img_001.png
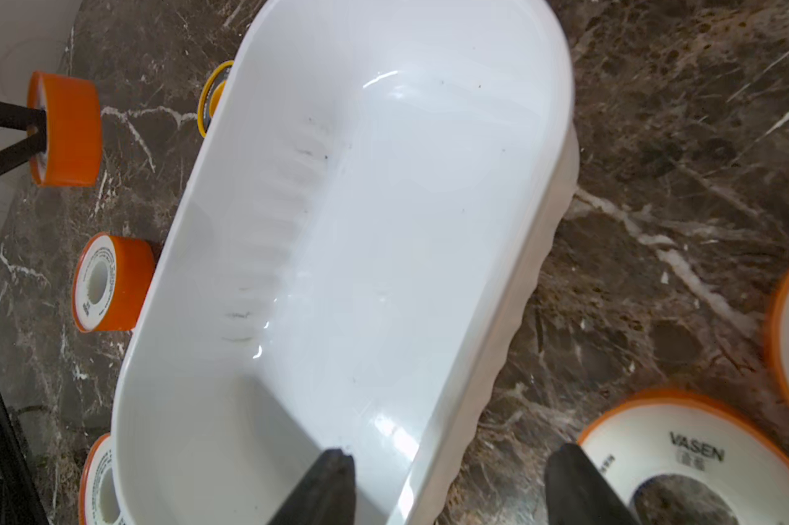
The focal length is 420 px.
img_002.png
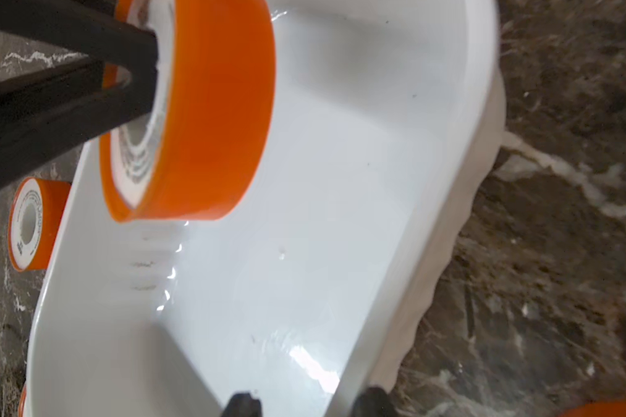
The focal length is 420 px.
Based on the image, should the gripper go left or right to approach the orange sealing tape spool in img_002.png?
Left
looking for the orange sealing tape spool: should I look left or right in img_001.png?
Left
